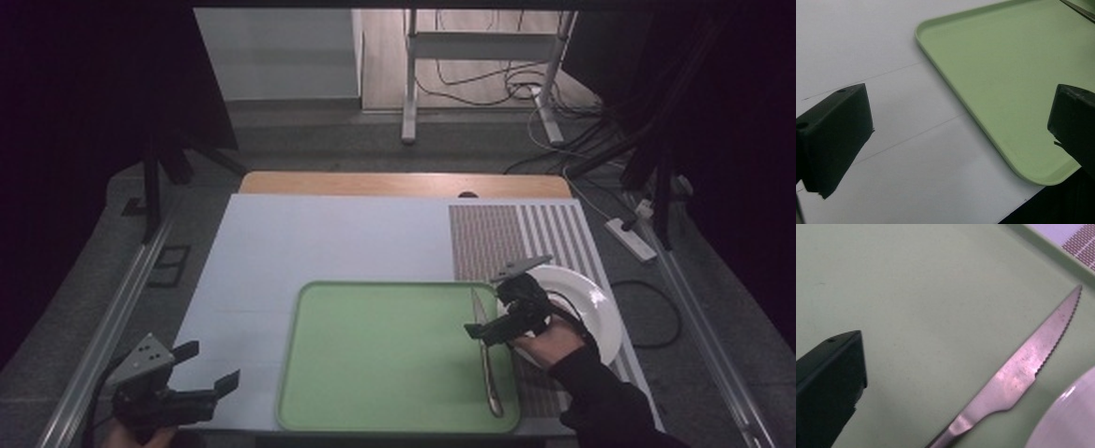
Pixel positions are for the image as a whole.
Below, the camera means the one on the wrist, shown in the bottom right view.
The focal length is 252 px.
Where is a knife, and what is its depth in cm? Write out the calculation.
Position in the image: (1019, 376)
Opposite edges: (996, 373), (1020, 396)
Apparent size = √((1020 - 996)² + (396 - 373)²) = 33 px
True size ≈ 2.0 cm
Distance = focal length · true size / apparent size = 252 · 2.0 / 33 = 15.3 cm
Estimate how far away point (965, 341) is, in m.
0.171
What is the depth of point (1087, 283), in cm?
17.0
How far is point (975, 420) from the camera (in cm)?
15.2
